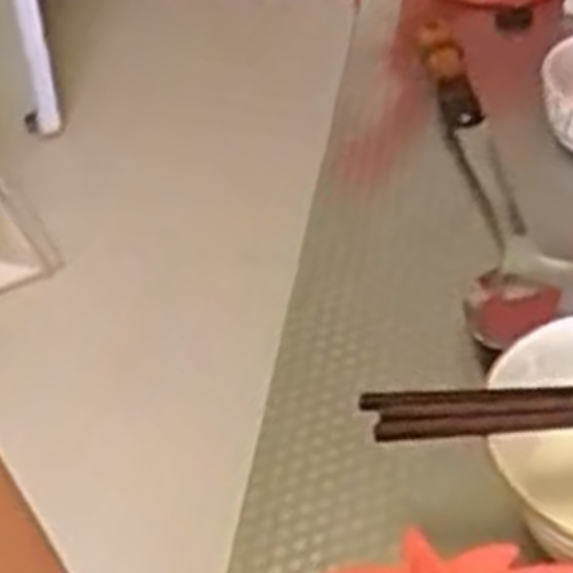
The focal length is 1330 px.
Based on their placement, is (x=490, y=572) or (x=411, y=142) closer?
(x=490, y=572)

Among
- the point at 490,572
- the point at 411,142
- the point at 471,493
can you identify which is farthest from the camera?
the point at 411,142

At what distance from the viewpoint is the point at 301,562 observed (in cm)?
64.6

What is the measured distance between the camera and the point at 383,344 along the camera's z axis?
751 mm

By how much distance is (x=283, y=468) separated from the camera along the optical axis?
2.254 feet

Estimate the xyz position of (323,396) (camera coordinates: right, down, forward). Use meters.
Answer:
(0.019, 0.058, 0.728)

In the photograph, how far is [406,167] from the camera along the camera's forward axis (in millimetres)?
907

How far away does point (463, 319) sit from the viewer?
73.7 centimetres

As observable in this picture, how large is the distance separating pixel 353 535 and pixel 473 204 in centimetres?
27.1

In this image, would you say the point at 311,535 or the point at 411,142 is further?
the point at 411,142

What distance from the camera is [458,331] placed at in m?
0.74

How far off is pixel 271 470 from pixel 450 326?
0.439 ft

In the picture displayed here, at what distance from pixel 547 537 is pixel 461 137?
1.205 feet

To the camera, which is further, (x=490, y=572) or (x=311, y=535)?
(x=311, y=535)

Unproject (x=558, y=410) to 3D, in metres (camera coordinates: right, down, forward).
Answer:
(0.116, 0.052, 0.593)

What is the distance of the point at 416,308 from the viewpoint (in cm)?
77.4

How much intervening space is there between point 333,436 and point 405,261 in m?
0.17

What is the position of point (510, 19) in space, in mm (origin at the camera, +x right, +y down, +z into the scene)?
(164, -196, 974)

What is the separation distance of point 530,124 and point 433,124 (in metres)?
0.07

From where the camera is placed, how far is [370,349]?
750 mm

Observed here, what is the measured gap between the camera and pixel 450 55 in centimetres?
92.1

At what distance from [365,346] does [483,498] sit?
0.428 ft

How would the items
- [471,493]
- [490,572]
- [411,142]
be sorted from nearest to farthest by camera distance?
[490,572] < [471,493] < [411,142]
